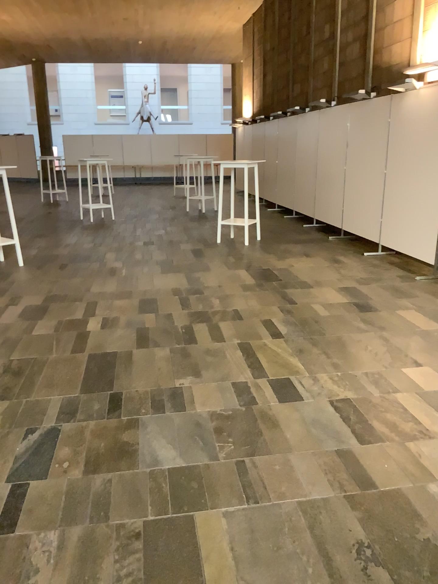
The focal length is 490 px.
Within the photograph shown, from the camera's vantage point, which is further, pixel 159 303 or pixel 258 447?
pixel 159 303

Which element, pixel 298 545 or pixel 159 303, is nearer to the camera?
pixel 298 545

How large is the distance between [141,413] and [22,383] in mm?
865

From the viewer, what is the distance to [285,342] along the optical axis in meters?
3.55

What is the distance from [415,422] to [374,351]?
3.05ft

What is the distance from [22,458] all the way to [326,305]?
285 cm

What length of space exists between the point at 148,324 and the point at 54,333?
2.37 ft

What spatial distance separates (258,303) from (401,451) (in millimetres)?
2286

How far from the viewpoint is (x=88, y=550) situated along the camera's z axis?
5.68 ft

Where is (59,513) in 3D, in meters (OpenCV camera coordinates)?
(-0.62, 0.89, 1.90)

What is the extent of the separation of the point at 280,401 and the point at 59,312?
2.34 metres

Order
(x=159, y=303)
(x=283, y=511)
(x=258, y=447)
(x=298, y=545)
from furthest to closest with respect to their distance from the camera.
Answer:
1. (x=159, y=303)
2. (x=258, y=447)
3. (x=283, y=511)
4. (x=298, y=545)

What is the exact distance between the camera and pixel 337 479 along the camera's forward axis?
2082mm

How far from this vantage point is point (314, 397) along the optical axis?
2.77 meters

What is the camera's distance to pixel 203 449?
2.32 meters

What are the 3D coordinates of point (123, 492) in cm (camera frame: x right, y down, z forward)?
(-39, 86, 202)

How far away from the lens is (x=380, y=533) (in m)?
1.78

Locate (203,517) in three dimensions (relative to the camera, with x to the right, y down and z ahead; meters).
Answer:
(-0.06, 0.89, 1.87)

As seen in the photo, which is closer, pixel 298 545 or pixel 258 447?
pixel 298 545

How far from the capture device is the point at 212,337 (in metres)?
3.64

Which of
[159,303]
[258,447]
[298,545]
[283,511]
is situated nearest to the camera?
[298,545]

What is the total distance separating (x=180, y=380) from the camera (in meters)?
2.99

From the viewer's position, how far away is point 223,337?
143 inches
